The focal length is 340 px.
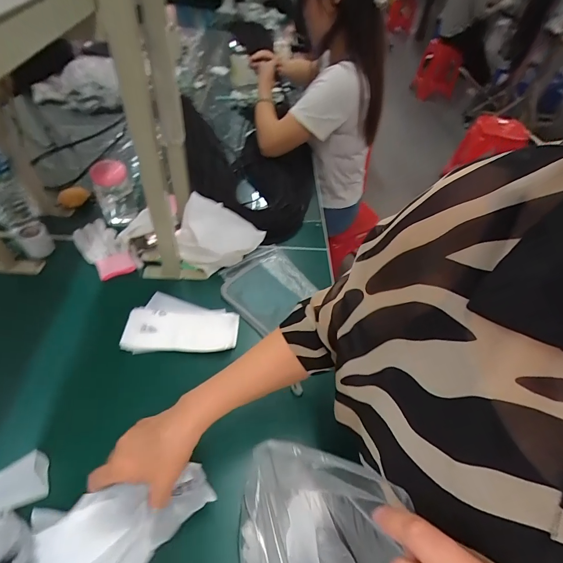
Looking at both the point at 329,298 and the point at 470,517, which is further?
the point at 329,298

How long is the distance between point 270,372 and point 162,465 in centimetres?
14.8

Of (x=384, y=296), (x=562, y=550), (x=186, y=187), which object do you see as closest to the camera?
(x=562, y=550)

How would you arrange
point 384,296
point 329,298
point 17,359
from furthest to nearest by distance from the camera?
point 17,359
point 329,298
point 384,296

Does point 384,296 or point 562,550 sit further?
point 384,296

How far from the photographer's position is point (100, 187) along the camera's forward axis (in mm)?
720

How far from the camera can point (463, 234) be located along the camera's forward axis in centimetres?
21.0

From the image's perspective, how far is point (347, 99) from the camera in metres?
0.956

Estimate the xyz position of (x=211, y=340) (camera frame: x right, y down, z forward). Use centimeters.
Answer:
(-12.3, 10.4, 59.7)

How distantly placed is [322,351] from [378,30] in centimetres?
90.3

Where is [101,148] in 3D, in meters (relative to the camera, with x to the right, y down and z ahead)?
(-0.572, -0.423, 1.082)

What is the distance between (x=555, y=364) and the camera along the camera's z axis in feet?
0.557

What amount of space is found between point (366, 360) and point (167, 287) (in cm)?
46.7

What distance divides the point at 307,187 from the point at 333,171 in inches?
4.11

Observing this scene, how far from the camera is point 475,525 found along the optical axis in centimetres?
19.6

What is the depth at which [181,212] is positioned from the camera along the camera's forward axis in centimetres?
79.7

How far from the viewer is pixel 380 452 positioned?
11.22 inches

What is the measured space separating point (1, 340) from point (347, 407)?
60.6cm

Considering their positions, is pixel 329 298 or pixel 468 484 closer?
pixel 468 484

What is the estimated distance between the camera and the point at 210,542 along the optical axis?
47.1cm

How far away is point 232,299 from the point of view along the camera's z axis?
2.150 feet

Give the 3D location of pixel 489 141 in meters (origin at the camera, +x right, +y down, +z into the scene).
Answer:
(1.421, -0.957, 2.319)

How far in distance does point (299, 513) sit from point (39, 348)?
20.95 inches
